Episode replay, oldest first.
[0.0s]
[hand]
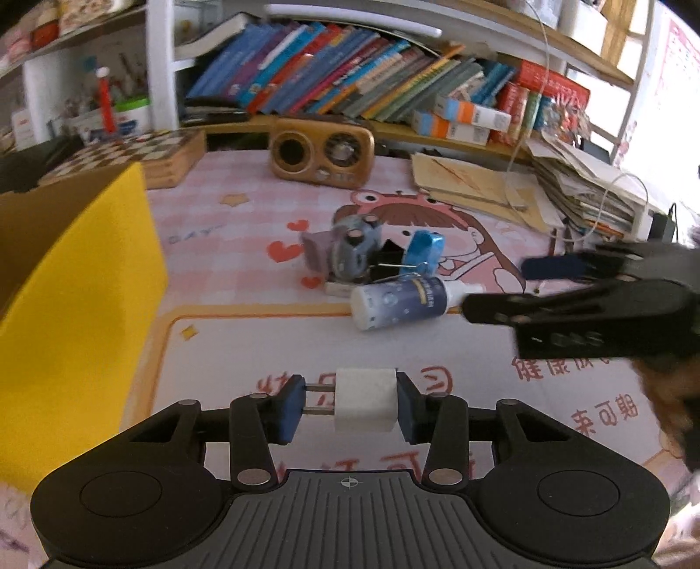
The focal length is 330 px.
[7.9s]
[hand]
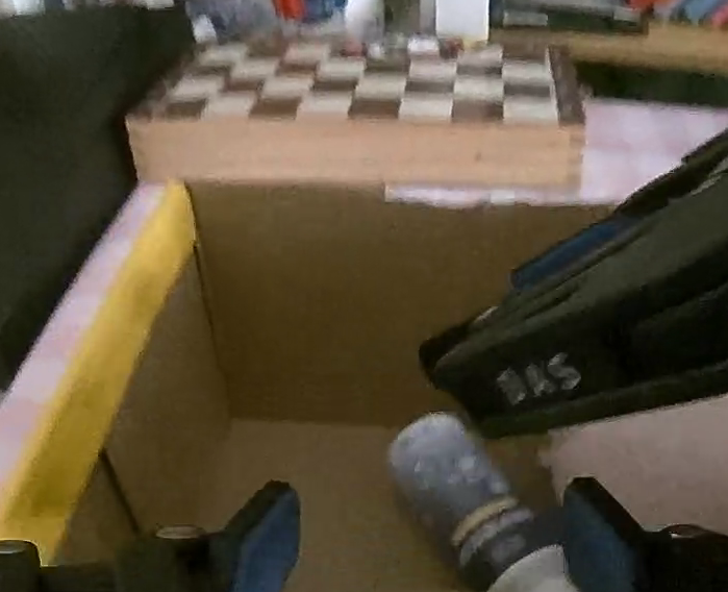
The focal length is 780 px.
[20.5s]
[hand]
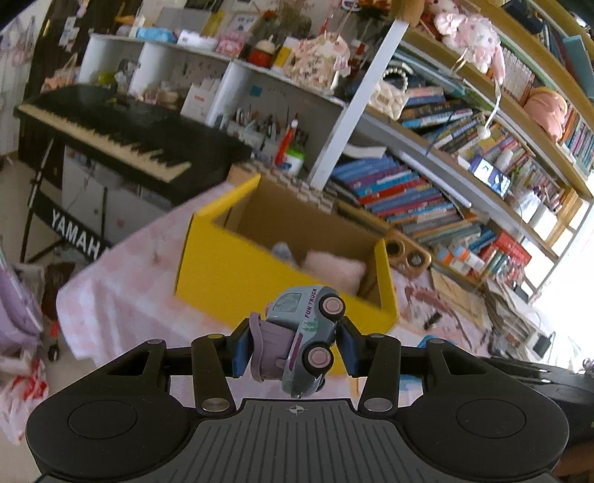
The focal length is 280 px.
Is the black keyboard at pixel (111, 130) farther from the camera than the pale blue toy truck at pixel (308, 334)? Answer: yes
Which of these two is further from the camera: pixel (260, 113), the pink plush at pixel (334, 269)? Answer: pixel (260, 113)
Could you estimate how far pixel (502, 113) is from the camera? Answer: ~62.3 cm
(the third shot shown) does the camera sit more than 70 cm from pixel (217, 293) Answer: no
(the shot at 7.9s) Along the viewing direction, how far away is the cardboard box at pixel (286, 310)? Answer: ~28.4 cm
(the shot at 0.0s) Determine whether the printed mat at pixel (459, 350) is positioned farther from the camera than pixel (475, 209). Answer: no
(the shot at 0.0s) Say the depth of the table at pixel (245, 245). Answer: ~30.7 cm
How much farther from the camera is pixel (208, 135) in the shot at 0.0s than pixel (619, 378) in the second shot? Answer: 39.3 cm
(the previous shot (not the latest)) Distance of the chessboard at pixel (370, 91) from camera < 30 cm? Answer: no
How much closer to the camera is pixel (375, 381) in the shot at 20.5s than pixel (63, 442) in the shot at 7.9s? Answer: 10.8 cm
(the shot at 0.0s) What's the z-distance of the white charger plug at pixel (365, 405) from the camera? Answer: ~13.1 cm
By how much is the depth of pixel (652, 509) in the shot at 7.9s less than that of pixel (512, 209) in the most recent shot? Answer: 44.7 cm
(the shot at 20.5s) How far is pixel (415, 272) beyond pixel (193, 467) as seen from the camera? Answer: ~62.4 cm
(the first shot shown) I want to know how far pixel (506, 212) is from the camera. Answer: ~42.4 cm
